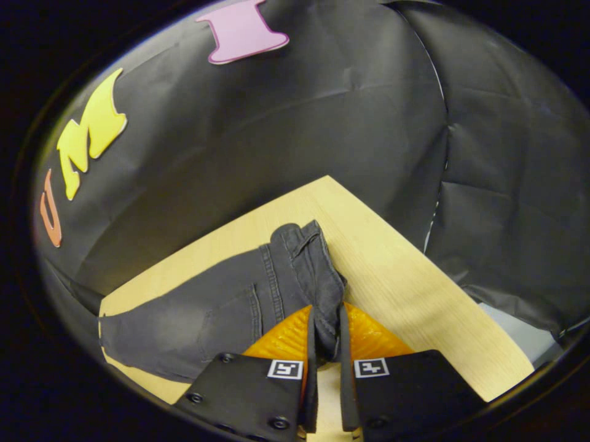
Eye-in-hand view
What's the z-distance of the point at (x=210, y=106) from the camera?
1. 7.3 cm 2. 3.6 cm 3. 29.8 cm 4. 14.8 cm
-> 3.
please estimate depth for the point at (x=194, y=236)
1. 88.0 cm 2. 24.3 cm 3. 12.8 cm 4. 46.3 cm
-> 4.
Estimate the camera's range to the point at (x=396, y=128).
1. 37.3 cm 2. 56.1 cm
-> 1.
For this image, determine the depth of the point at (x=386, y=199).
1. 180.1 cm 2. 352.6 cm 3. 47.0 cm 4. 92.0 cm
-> 3.
